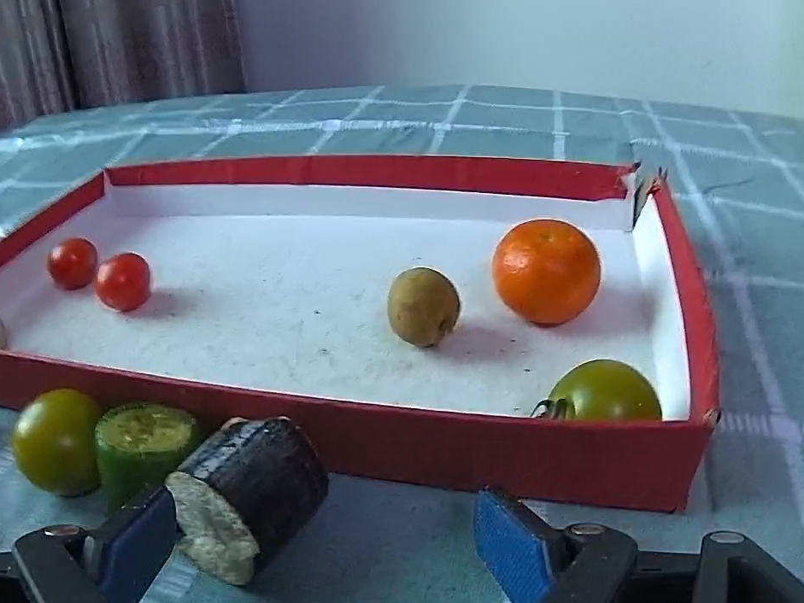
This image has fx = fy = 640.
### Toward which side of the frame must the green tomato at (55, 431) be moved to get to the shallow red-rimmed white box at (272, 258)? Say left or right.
Right.

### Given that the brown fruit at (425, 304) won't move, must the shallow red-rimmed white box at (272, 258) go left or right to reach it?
Right.

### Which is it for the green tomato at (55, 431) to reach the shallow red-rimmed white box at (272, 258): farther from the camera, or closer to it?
Farther.

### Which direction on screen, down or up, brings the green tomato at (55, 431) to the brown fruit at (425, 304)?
Up.

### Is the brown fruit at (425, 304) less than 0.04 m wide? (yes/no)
Yes.

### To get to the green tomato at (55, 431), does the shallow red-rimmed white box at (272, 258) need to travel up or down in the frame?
Down.

